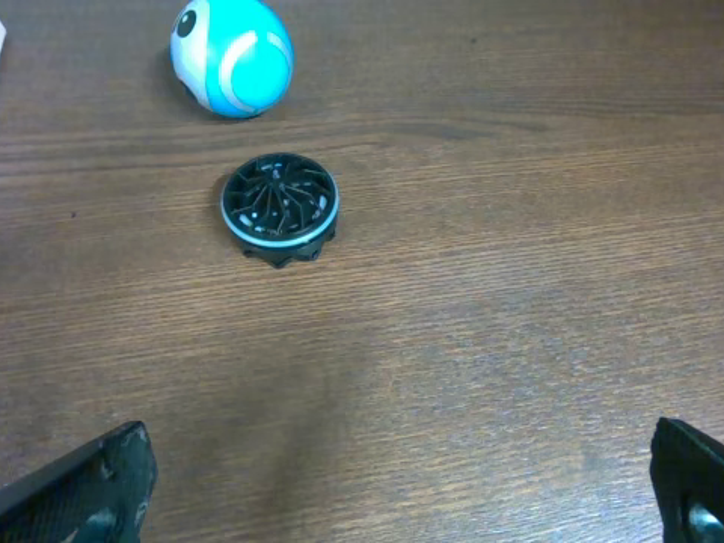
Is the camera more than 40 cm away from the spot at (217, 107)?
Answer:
no
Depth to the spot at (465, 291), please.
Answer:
22.8 cm
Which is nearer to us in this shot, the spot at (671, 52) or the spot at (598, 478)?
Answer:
the spot at (598, 478)
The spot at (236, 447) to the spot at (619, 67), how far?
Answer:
32.5 cm
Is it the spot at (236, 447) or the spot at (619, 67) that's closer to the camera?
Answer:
the spot at (236, 447)
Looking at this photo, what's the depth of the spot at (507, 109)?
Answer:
29.0 cm
